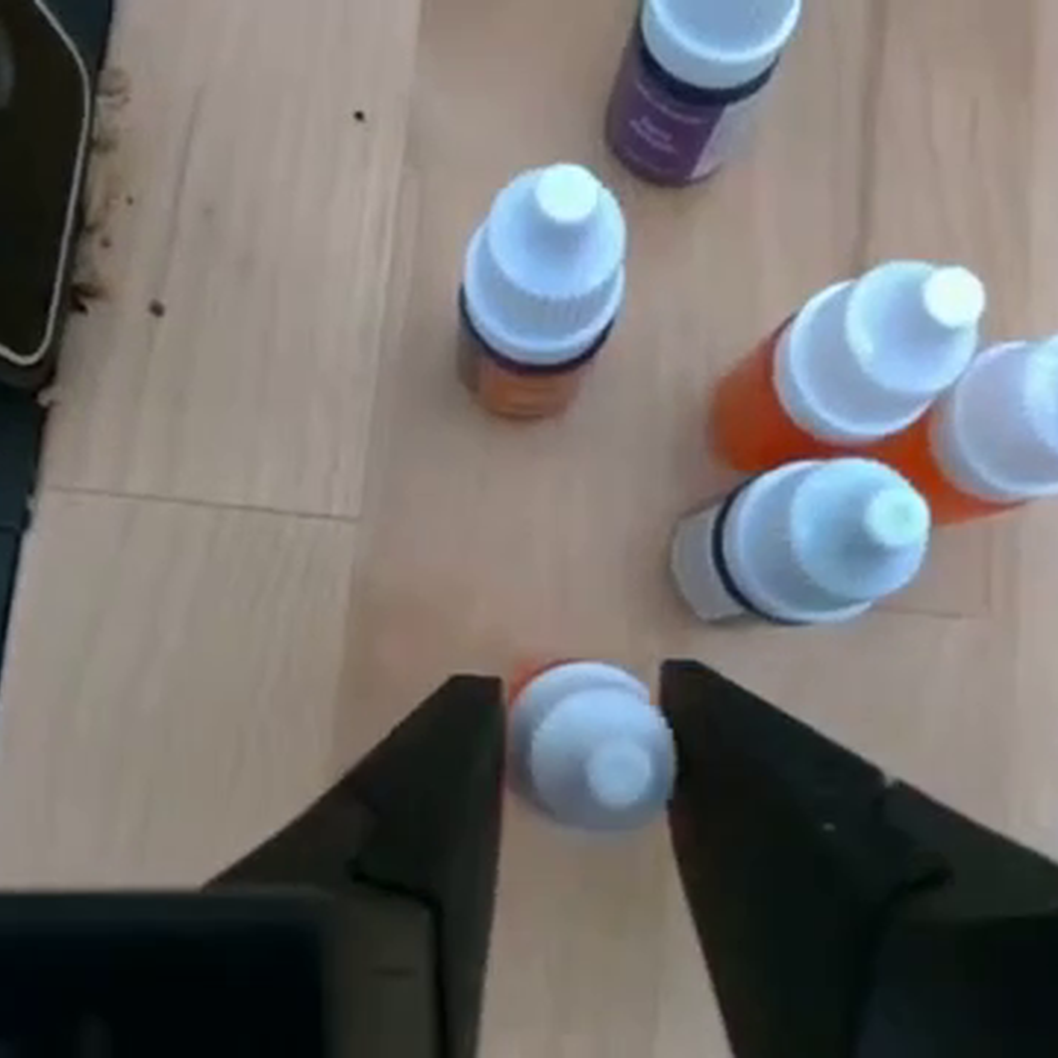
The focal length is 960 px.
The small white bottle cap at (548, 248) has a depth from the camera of 9.5 centimetres.
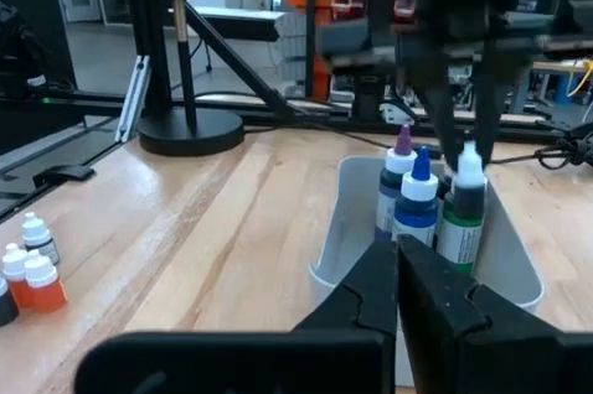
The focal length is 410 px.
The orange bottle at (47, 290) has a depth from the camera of 28.9 centimetres.
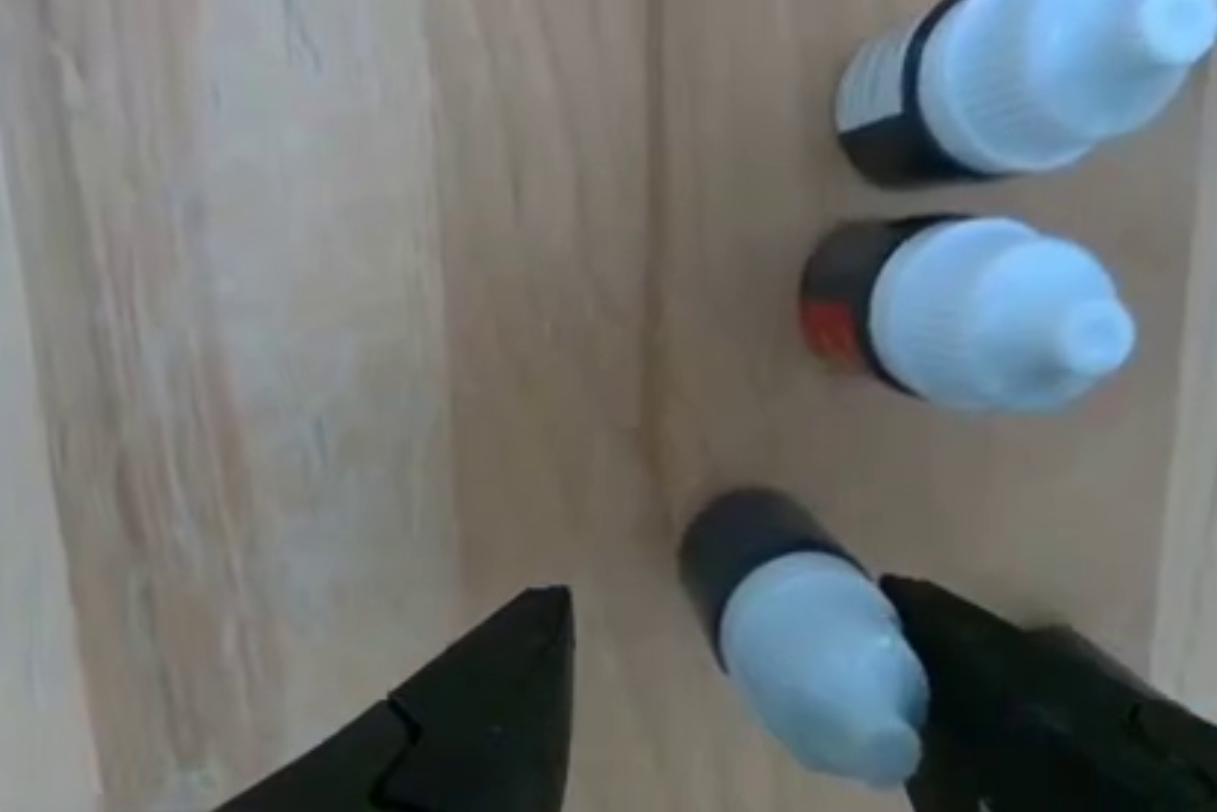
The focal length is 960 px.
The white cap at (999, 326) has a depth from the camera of 7.7 centimetres.
